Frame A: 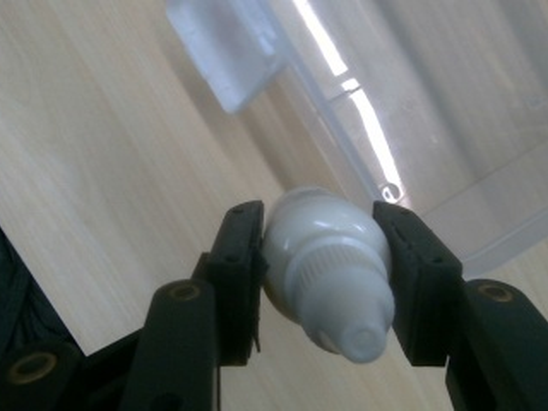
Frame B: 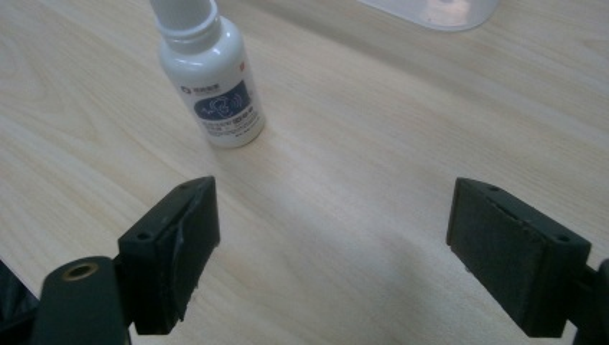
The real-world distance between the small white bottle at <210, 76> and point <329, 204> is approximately three inches.
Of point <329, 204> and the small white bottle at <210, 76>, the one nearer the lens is the small white bottle at <210, 76>.
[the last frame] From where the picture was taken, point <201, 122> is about five inches away.
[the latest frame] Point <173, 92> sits six inches from the camera.
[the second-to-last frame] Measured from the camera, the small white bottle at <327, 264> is three inches away.
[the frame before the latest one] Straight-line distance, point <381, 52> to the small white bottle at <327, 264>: nine inches.
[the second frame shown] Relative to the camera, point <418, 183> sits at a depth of five inches.
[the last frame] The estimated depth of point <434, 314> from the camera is five inches.
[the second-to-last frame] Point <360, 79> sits ten inches from the camera.
